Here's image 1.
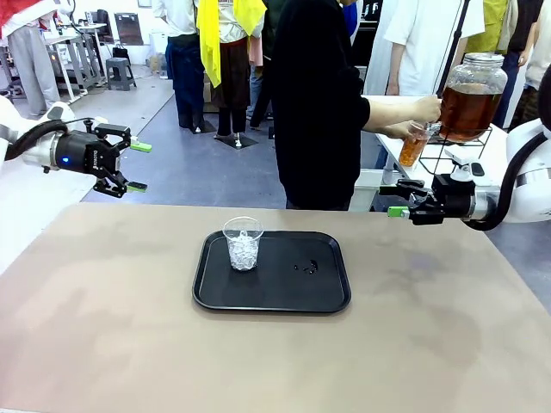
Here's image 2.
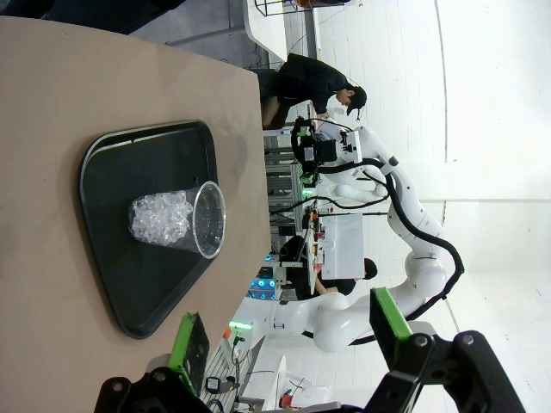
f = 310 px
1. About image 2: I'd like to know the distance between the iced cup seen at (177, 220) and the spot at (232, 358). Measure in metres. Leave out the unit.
0.76
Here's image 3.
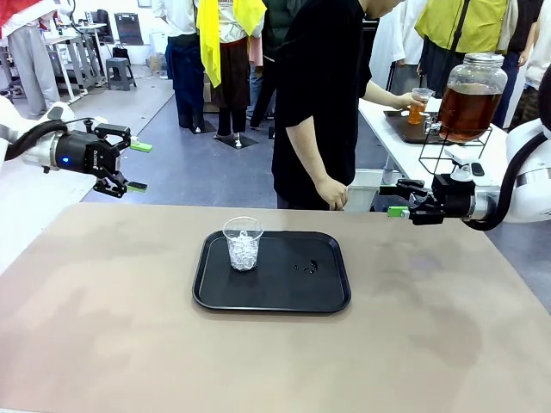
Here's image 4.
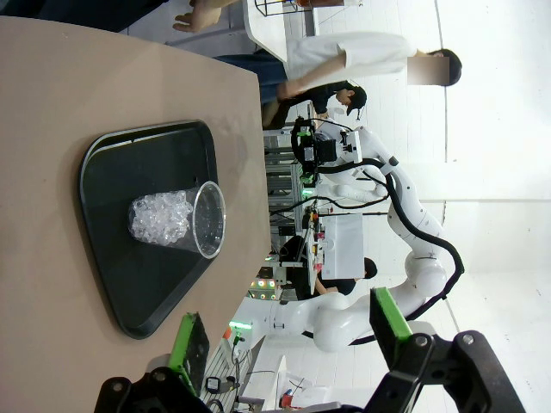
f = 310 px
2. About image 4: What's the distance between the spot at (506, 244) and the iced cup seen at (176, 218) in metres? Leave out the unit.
4.65
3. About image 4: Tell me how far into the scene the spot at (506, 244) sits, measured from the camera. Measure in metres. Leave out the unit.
3.61
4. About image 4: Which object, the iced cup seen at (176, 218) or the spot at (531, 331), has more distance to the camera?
spot at (531, 331)
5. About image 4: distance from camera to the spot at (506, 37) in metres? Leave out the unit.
2.73
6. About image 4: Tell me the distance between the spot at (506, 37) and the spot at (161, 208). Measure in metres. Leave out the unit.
4.53
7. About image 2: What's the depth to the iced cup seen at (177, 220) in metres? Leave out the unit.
0.34
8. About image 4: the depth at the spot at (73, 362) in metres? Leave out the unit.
0.26
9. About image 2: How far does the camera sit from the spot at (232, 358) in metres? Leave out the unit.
0.95
